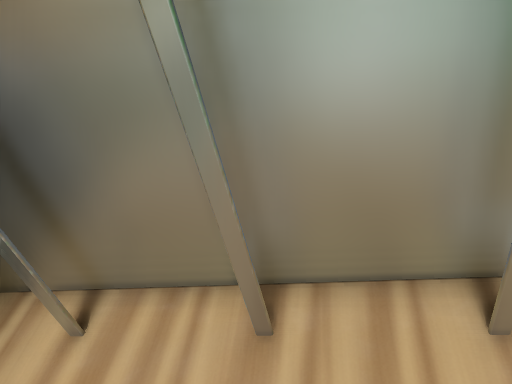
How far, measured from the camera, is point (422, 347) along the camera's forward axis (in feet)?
1.065

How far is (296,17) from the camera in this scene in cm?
24.4

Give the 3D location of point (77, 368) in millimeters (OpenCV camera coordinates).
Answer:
(-164, 162, 372)

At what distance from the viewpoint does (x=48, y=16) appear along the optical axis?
26.1 cm

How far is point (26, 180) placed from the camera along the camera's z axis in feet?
1.169

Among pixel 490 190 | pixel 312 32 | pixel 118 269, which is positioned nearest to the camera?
pixel 312 32

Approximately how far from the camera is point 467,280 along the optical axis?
1.192 feet

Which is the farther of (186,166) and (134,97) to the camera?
(186,166)

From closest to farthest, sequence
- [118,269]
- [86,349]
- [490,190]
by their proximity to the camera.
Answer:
1. [490,190]
2. [86,349]
3. [118,269]

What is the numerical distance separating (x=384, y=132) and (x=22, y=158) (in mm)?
292

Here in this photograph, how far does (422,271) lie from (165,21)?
306mm

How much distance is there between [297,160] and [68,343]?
28.8 centimetres

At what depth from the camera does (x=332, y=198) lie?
12.96 inches

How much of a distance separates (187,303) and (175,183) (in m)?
0.136

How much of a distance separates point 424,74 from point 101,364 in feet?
1.173

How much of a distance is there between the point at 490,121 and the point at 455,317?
16.6cm

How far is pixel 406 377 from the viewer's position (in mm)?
309

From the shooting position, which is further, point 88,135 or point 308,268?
point 308,268

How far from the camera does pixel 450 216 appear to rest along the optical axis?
0.327 meters

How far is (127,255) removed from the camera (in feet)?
1.334

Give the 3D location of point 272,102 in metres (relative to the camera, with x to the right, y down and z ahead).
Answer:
(0.011, -0.062, 0.281)

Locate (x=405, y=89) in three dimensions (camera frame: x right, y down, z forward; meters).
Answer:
(0.097, -0.067, 0.264)

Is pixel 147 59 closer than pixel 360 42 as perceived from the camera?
No
